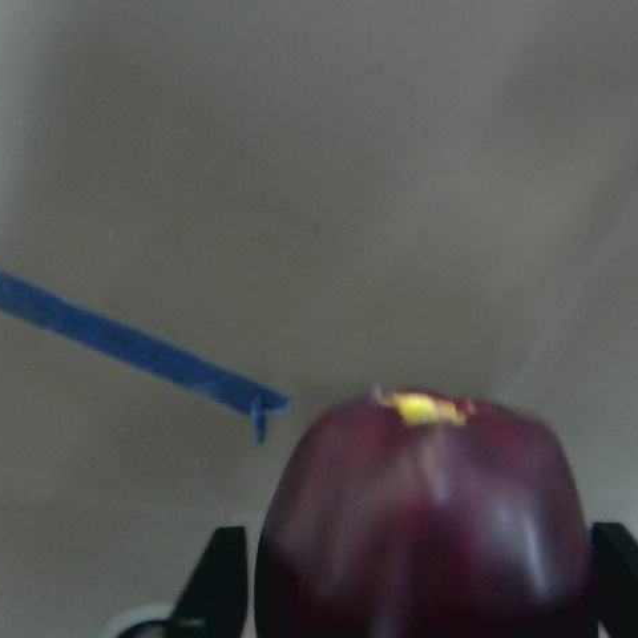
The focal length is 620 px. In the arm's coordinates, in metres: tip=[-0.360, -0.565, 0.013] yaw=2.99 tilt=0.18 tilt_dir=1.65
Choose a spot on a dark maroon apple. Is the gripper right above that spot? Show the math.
Dark maroon apple: at (424, 517)
Spot straight below the gripper: (415, 542)
Gap right in the image ≈ 0.001 m
Gap up in the image ≈ 0.015 m
Image right, in the arm's axes = (cos(yaw), sin(yaw)) = (cos(2.99), sin(2.99)) = (-0.989, 0.151)
Image up, in the arm's axes = (-sin(yaw), cos(yaw)) = (-0.151, -0.989)
Move = gap right × image right + gap up × image up = 0.001 × (-0.989, 0.151) + 0.015 × (-0.151, -0.989) = (-0.003, -0.015) m
Goal = tip + move = (-0.360, -0.565) + (-0.003, -0.015) = (-0.363, -0.580) m
Distance to move = √((-0.003)² + (-0.015)²) = 0.015 m
Lined up (within 0.02 m)? 0.015 < 0.02, so yes
